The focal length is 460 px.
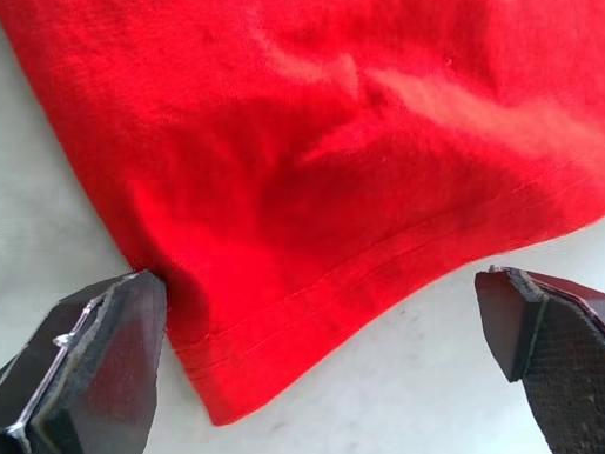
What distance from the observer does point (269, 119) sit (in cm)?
9.6

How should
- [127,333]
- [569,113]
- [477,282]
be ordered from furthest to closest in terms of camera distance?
[569,113]
[477,282]
[127,333]

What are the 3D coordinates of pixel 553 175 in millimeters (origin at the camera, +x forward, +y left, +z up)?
(137, -74, 15)

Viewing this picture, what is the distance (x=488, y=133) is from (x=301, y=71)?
56 mm

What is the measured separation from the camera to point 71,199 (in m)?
0.089

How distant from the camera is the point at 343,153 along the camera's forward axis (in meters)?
0.104

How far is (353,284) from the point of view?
4.92 inches

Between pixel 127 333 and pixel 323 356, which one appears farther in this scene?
pixel 323 356

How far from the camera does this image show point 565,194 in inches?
5.57

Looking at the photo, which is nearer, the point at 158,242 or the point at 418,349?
the point at 158,242

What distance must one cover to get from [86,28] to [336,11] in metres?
0.051

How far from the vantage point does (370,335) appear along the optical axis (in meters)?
0.143

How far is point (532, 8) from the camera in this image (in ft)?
0.421

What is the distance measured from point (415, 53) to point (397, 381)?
0.104m

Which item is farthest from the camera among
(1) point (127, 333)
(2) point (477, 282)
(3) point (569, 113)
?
(3) point (569, 113)

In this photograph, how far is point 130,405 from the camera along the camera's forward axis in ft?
0.247

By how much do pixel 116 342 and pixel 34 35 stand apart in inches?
2.12

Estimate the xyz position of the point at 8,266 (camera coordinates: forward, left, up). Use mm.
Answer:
(88, 58, -8)

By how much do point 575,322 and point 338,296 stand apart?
60 millimetres

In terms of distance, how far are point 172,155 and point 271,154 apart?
22 mm

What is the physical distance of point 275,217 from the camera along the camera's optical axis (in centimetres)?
10.8

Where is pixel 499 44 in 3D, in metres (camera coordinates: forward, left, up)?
(0.124, -0.053, 0.049)
